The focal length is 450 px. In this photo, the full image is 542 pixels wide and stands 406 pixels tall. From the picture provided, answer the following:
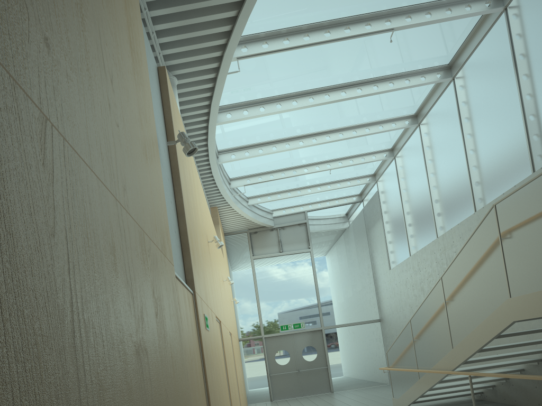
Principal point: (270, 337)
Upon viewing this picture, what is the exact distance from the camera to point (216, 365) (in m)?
4.97

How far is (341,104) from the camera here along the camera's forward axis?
28.8 feet

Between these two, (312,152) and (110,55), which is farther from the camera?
(312,152)

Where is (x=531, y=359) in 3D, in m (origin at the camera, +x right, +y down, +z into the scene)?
(3.98, 0.34, 6.86)

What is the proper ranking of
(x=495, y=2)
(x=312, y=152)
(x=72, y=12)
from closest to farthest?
(x=72, y=12), (x=495, y=2), (x=312, y=152)

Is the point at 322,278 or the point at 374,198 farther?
the point at 322,278

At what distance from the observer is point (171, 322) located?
8.25ft

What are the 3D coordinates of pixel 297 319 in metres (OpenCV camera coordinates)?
(0.88, -0.60, 14.75)

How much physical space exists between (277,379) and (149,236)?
1261 cm

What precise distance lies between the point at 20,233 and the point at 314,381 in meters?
14.0

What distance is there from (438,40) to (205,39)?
4.18 meters

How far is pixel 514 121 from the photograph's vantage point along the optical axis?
6685 mm

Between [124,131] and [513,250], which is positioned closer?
[124,131]

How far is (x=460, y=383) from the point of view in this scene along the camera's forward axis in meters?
7.80

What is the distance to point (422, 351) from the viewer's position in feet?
24.1

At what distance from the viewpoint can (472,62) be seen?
7.54 metres

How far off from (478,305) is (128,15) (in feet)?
14.9

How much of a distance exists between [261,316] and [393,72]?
822cm

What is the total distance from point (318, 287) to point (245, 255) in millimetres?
2620

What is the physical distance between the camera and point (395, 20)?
21.2 feet

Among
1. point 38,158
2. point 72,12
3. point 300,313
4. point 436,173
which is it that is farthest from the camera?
point 300,313

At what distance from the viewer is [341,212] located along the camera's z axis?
14992 mm

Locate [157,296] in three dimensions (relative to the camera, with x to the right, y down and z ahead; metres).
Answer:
(-0.56, -0.20, 2.23)
